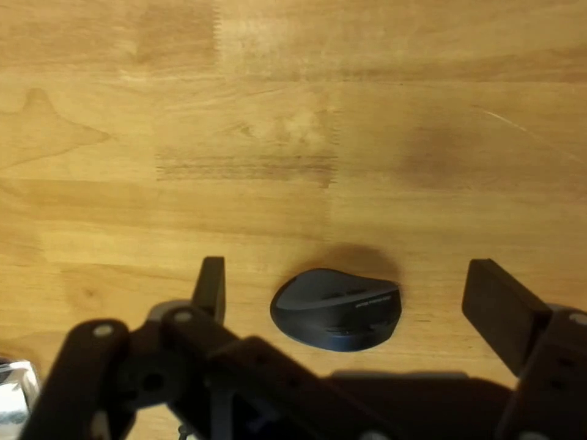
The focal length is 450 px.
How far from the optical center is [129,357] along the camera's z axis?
105 millimetres

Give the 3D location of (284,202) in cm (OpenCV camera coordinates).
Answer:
(-0.7, -1.4, 34.9)

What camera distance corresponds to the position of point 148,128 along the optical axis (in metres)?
0.329

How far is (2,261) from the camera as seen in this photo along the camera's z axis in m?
0.389

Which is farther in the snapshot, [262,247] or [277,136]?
[262,247]

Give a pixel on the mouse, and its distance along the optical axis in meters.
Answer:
[335,314], 0.344 meters

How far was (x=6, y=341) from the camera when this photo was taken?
0.432m

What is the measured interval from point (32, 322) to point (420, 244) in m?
0.367

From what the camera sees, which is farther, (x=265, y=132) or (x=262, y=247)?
(x=262, y=247)

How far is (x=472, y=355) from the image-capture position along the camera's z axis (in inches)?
15.75

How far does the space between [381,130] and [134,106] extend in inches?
7.10

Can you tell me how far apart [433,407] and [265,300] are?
30.8cm

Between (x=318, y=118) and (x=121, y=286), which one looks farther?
(x=121, y=286)

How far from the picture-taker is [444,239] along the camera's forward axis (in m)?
0.355

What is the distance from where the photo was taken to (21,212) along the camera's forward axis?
1.204ft

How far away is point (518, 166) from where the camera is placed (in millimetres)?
328

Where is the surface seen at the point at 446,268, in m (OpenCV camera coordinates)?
(0.120, 0.038, 0.365)

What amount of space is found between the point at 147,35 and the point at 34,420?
0.928 ft
